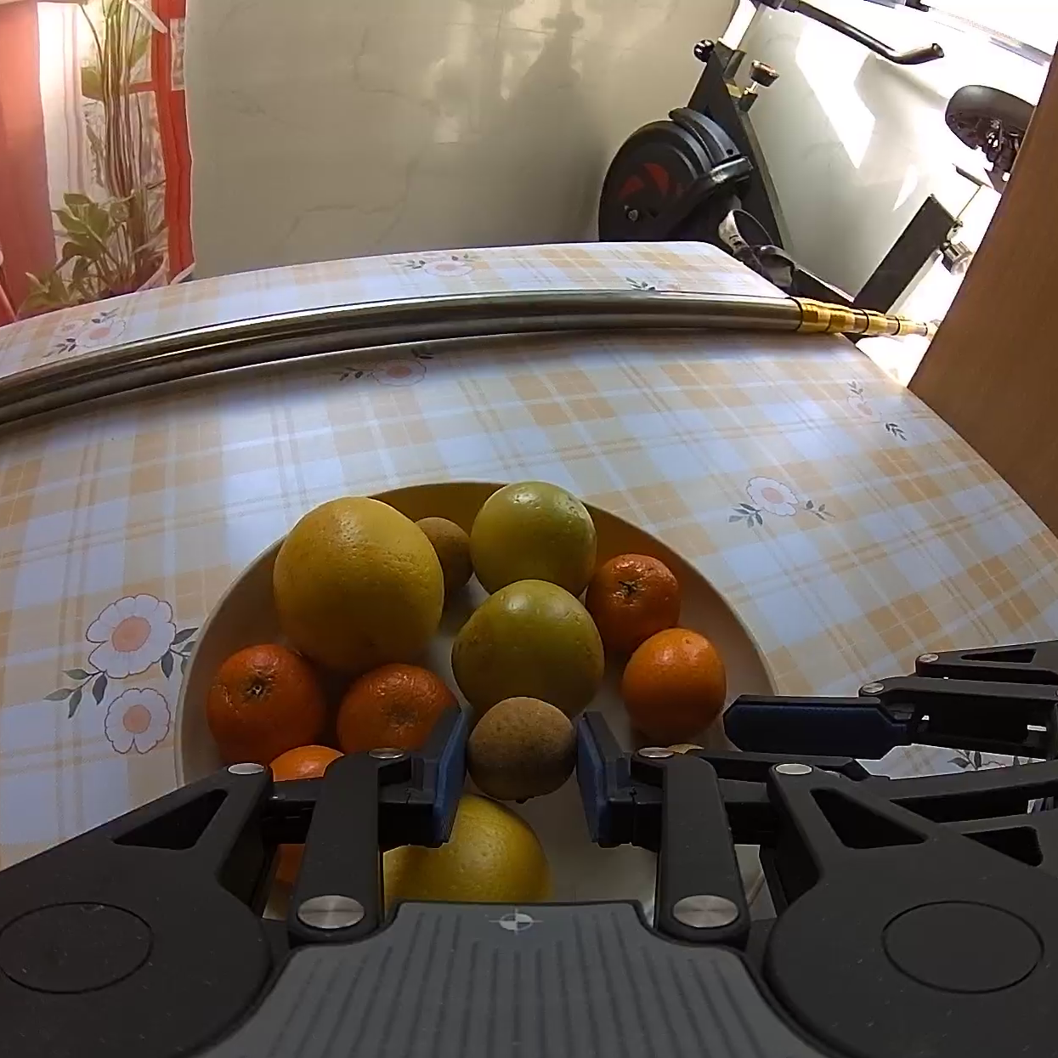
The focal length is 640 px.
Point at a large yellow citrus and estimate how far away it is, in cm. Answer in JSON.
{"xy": [357, 582], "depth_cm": 17.9}
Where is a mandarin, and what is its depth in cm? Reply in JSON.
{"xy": [673, 683], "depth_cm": 19.6}
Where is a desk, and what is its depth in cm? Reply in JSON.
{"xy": [699, 442], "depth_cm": 33.7}
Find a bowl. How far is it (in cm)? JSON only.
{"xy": [716, 624], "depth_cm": 22.5}
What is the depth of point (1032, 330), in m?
0.348
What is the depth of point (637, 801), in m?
0.099
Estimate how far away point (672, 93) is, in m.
1.218
